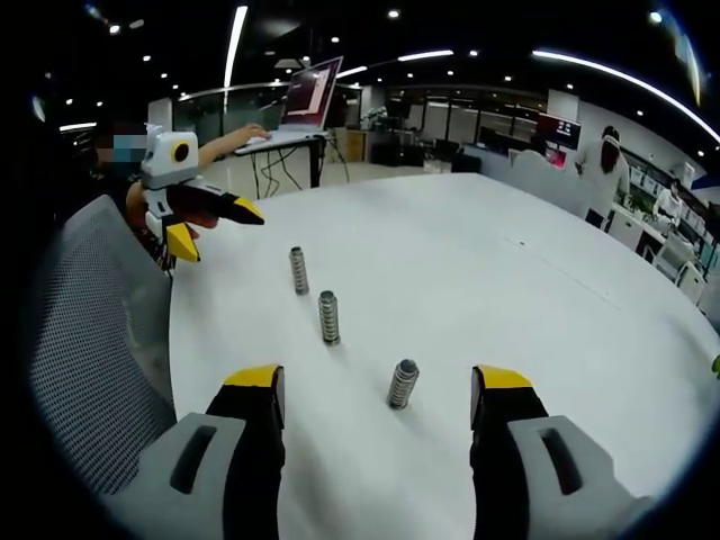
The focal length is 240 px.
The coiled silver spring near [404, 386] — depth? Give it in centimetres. 14.4 cm
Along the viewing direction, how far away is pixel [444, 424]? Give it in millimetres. 152 mm
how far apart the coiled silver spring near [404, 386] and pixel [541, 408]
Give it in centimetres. 9.9 cm
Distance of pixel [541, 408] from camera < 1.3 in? no
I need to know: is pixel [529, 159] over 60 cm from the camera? yes
